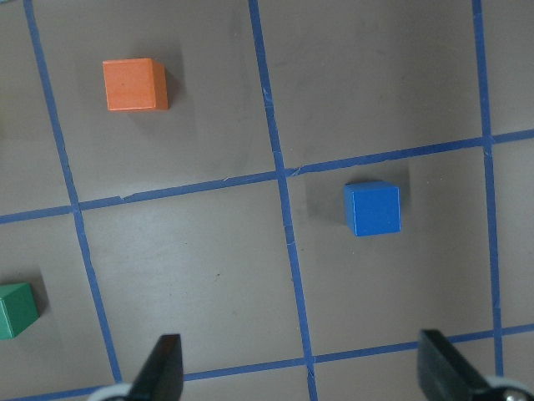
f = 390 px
### Imagine arms parked at each side of the frame. Which arm, right or left, would need to stretch more to reach the blue block at x=371, y=202?
Left.

### From the middle of the image, which direction, right or left, should a sideways sweep go so that it meets the green block at x=19, y=313 on its way to the border?
Left.

### Suppose the gripper picks items starting from the bottom of the frame and working up. Which of the green block at x=19, y=313 or the blue block at x=371, y=202 does it pick second?
The blue block.

### Trimming a strip off just one side edge, which side, left or right, would you crop to cut out the green block at x=19, y=313 but keep the blue block at x=371, y=202?
Left.

